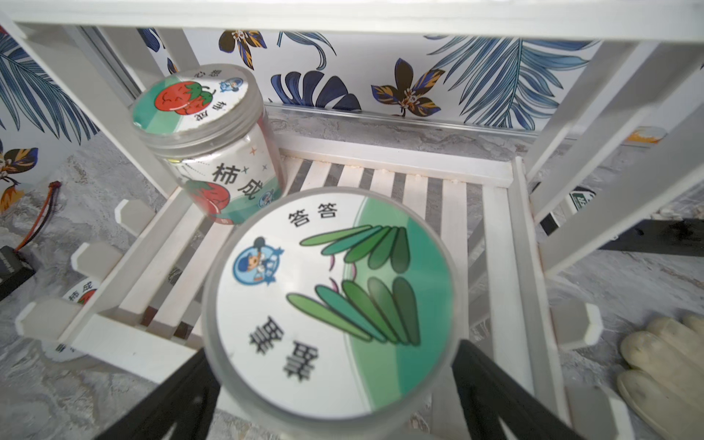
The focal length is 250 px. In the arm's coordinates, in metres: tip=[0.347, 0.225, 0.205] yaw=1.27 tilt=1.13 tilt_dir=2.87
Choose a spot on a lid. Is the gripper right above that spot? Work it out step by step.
Lid: pixel (201, 107)
Spot straight below the gripper: (342, 355)
Offset right in the picture ≈ -0.086 m
Offset up in the picture ≈ 0.125 m
Picture right, in the arm's axes = (cos(yaw), sin(yaw)) = (cos(1.27), sin(1.27)) = (0.296, 0.955)
Picture up, in the arm's axes = (-sin(yaw), cos(yaw)) = (-0.955, 0.296)
Move = offset right × picture right + offset up × picture up = -0.086 × (0.296, 0.955) + 0.125 × (-0.955, 0.296) = (-0.145, -0.045) m
New position = tip + move = (0.347, 0.225) + (-0.145, -0.045) = (0.202, 0.180) m
Length of the move = √((-0.145)² + (-0.045)²) = 0.152 m
Lined up (within 0.02 m)? 0.152 ≥ 0.02, so no
